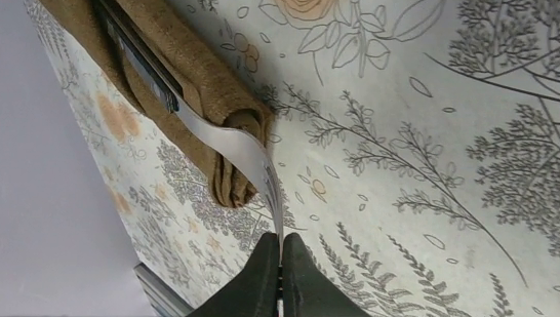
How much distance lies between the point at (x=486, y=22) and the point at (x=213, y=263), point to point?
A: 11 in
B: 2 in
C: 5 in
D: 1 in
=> A
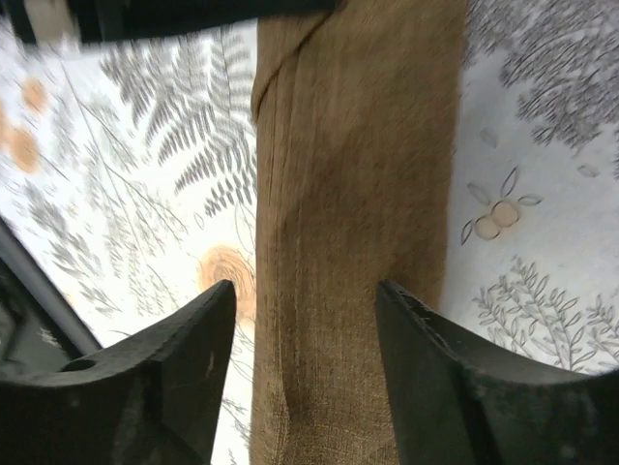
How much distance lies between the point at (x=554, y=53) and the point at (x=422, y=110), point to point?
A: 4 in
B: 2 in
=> B
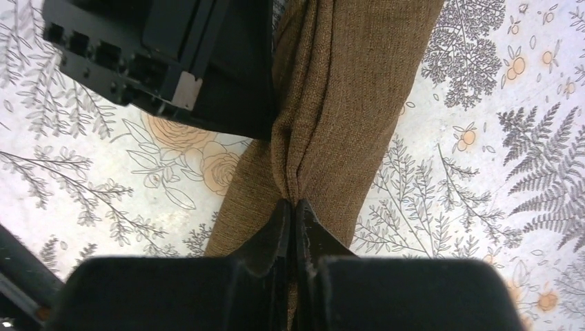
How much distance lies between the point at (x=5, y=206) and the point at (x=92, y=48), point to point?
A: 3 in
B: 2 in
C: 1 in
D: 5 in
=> D
